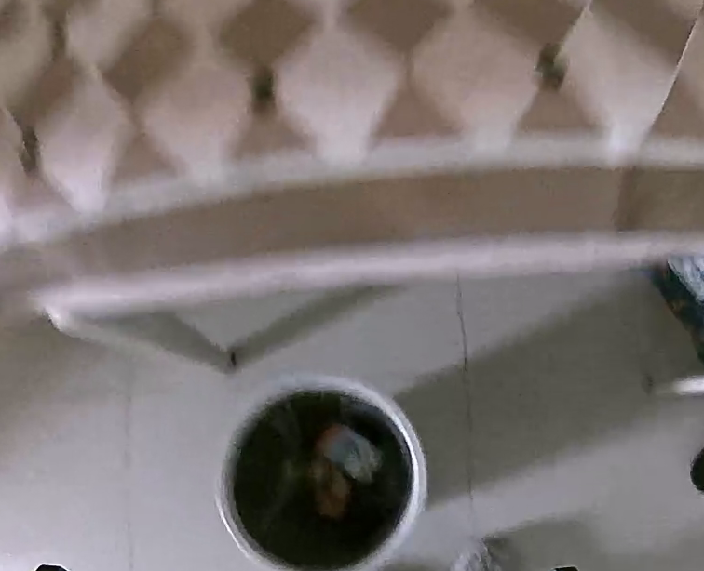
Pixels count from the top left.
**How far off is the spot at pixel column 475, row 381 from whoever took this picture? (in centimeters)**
Somewhere near 85.7 centimeters.

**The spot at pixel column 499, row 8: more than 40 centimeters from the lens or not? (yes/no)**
no

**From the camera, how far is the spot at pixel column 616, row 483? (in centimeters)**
Its depth is about 77.8 centimeters.

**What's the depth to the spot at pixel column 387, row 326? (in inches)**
Close to 35.6 inches.

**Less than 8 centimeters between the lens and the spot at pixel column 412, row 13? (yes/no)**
no

